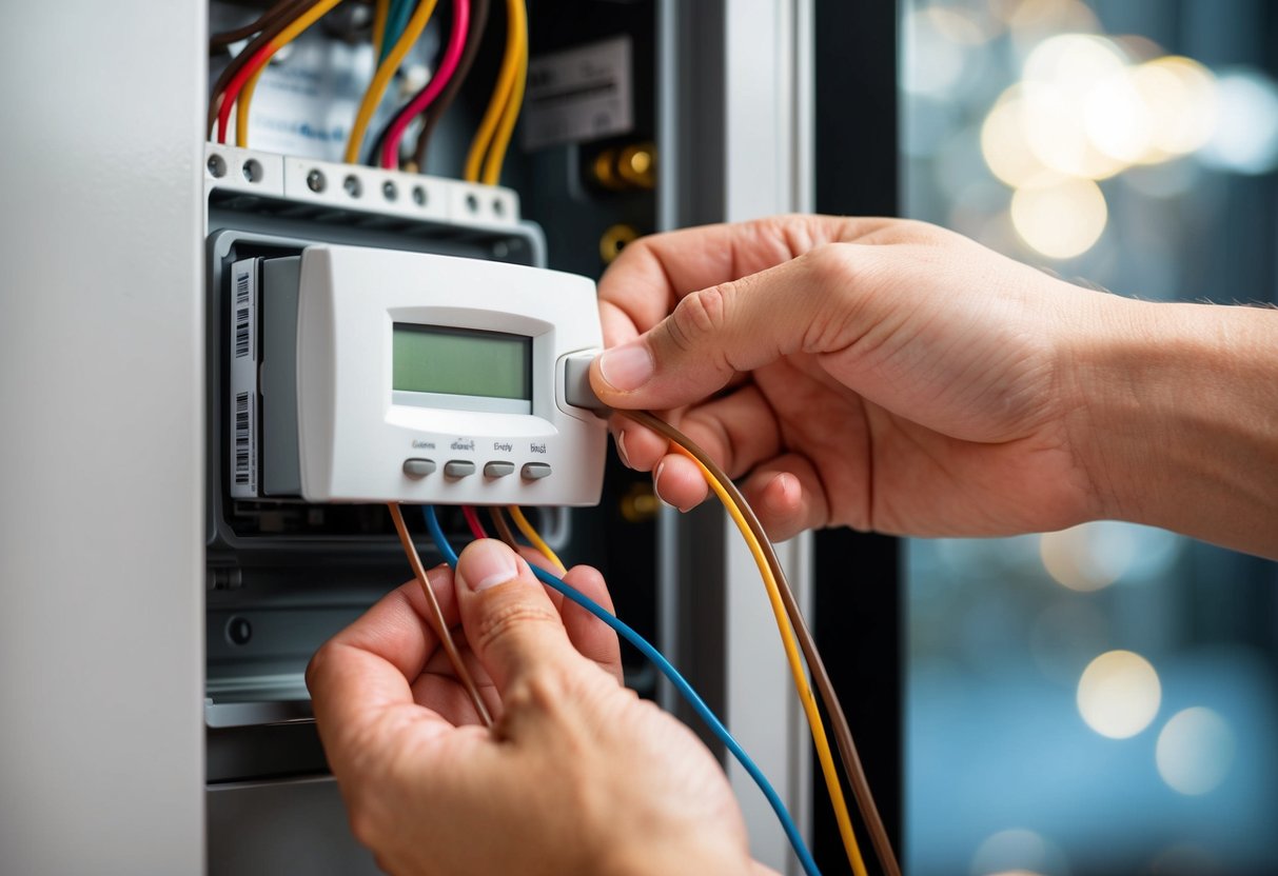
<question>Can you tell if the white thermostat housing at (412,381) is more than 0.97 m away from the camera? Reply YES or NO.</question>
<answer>NO</answer>
